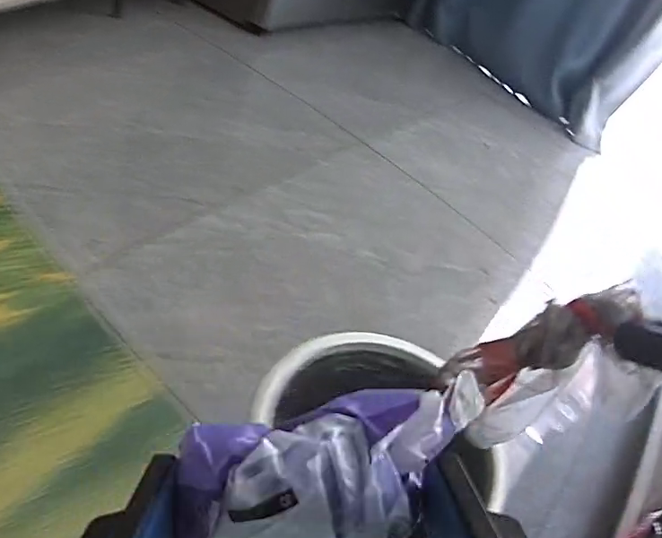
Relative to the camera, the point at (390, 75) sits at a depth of 1.71 m.
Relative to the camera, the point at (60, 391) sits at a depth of 0.21 m.
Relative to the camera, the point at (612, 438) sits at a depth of 0.95 m.
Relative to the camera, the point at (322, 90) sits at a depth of 1.50 m.
